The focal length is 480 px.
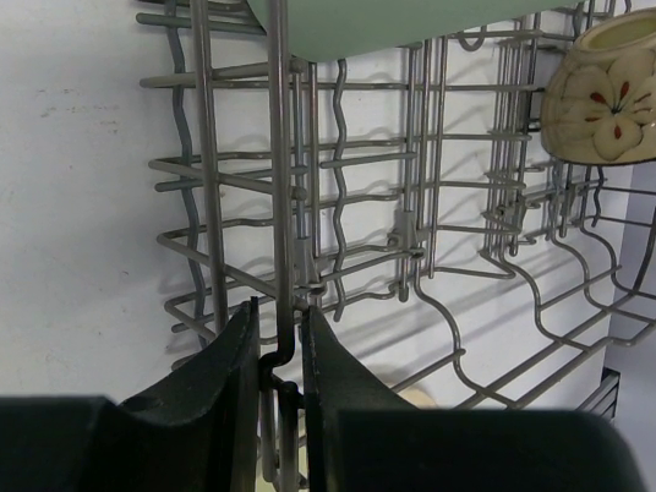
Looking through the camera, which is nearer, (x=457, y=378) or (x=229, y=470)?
(x=229, y=470)

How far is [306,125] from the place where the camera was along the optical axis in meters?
0.232

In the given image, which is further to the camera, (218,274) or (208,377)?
(218,274)

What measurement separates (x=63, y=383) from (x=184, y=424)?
0.161 metres

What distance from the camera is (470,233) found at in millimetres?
353

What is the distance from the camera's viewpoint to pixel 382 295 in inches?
11.54

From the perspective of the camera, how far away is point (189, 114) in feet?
0.625

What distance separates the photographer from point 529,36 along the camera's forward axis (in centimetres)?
33.5

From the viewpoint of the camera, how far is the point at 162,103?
0.183m

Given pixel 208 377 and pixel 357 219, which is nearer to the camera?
pixel 208 377

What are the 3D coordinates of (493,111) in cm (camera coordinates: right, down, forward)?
(11.4, -9.3, 33.7)

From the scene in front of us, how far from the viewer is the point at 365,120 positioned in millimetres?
259

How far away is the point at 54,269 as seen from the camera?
0.171m

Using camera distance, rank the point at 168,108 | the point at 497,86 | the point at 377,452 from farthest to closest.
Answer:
the point at 497,86 > the point at 168,108 > the point at 377,452

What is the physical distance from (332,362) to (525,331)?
1.359 feet

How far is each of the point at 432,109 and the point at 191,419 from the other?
10.52 inches

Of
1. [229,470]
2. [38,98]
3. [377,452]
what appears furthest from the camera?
[38,98]

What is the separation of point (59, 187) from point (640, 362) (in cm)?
70.4

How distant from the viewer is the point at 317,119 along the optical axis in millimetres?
234

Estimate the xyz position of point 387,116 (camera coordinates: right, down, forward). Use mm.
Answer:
(33, -71, 269)

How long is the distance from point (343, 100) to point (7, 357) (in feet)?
0.611

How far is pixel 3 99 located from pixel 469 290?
1.043 ft

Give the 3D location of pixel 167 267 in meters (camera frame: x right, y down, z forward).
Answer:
(-0.068, 0.009, 0.200)
